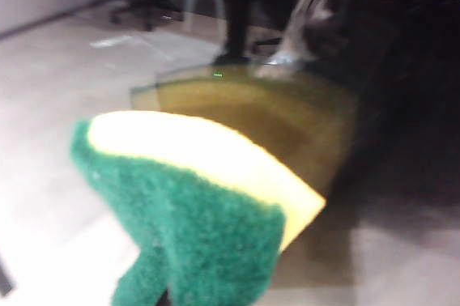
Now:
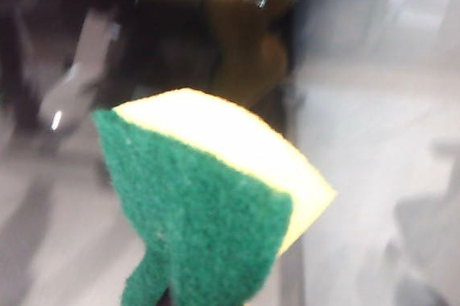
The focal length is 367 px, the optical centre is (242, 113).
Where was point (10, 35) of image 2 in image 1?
[242, 1]
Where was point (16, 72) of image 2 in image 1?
[238, 43]
